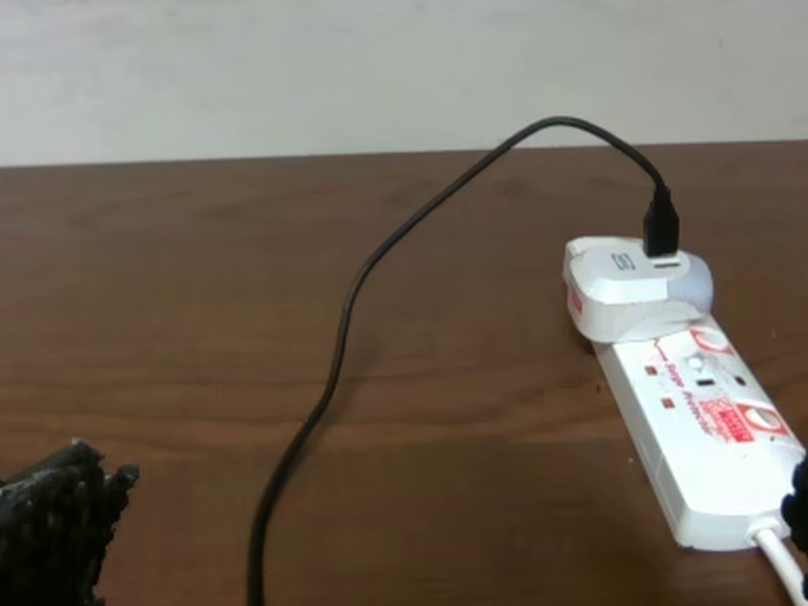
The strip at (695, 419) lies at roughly 301 mm from the camera.
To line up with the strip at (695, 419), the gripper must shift right.
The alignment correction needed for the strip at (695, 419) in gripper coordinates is 113 mm to the right and 118 mm down.
